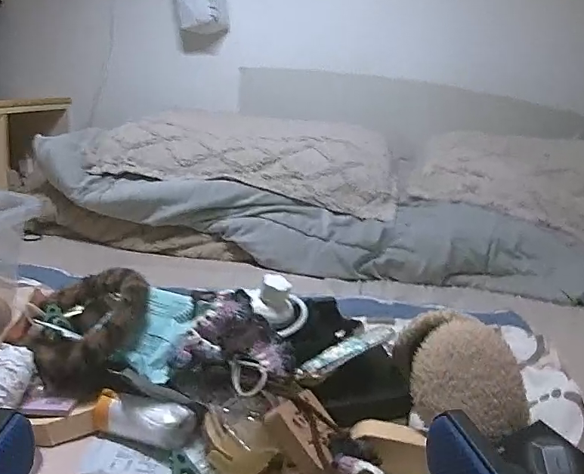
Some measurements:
> Okay, the surface at (80, 235) versus the surface at (441, 32): which one's closer to the camera?
surface at (80, 235)
> please estimate depth for the surface at (521, 112)
(in inches)
49.4
> Which is nearer in depth, the surface at (211, 292) or the surface at (123, 130)?
surface at (211, 292)
> Estimate the camera's range to the surface at (267, 41). (in inches)
50.2
> Estimate the camera's range to the surface at (567, 297). (in inches)
31.5
